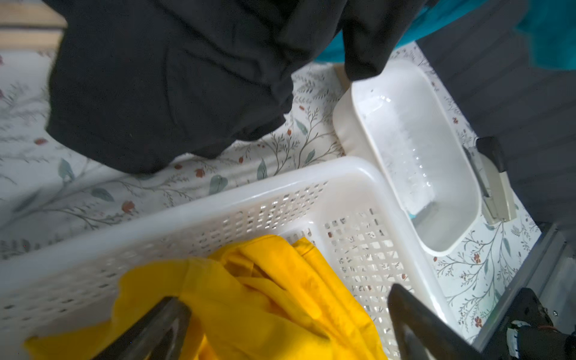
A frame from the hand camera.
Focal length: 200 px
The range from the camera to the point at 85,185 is 0.20 m.
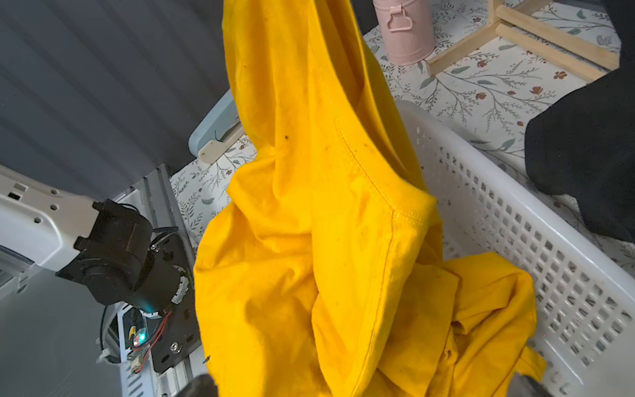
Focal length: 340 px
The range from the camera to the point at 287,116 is 0.27 m.
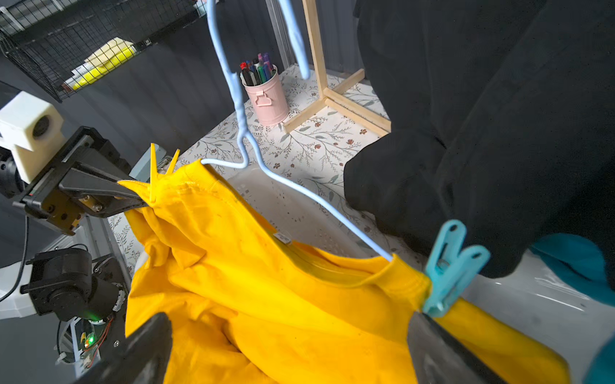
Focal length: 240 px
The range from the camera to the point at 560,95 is 0.14 m.
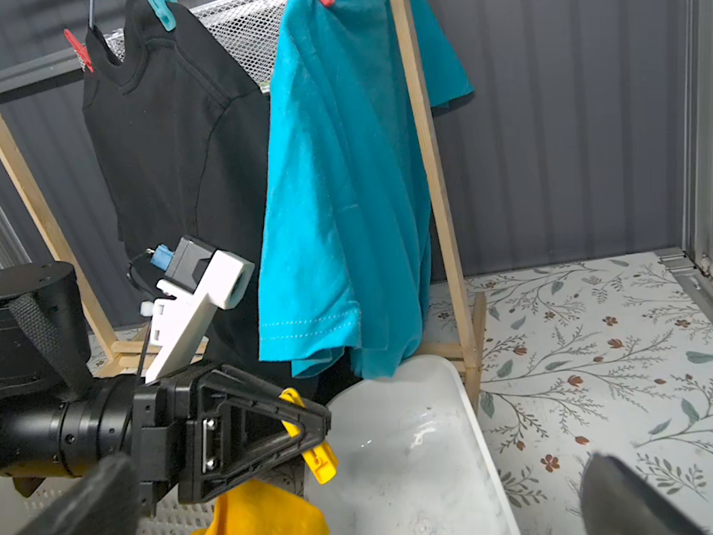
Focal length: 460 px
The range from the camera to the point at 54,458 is 0.29 m.
